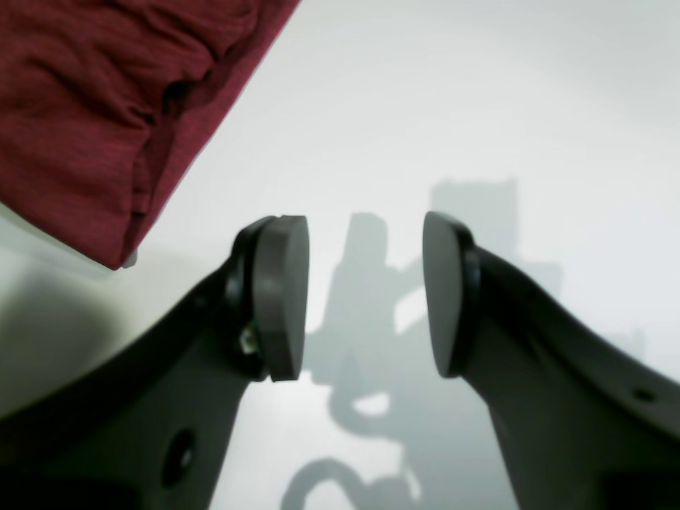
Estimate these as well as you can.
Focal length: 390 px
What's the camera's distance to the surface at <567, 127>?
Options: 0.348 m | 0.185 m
0.185 m
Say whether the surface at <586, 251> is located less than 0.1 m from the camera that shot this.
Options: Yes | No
No
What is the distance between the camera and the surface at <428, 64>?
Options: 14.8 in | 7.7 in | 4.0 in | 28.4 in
7.7 in
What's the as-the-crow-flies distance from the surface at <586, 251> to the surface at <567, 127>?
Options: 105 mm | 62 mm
62 mm
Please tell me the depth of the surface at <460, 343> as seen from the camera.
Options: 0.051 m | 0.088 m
0.088 m
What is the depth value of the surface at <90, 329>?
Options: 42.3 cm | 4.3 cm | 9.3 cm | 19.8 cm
19.8 cm
